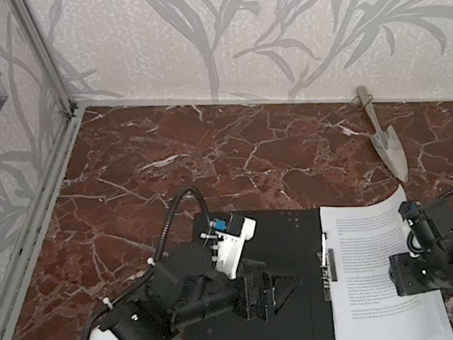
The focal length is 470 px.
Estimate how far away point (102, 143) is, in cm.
116.9
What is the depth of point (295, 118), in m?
1.211
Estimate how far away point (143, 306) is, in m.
0.635
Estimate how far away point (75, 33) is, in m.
1.105
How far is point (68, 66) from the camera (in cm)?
117.8
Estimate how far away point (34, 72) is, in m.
1.128
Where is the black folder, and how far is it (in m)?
(302, 328), 0.871 m
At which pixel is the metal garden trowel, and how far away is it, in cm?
(386, 141), 115.3 cm
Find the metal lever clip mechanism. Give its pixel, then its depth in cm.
(329, 273), 92.3 cm
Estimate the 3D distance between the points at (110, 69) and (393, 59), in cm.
71.0
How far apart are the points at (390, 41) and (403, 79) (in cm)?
13.3
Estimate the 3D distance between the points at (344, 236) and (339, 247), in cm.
2.9
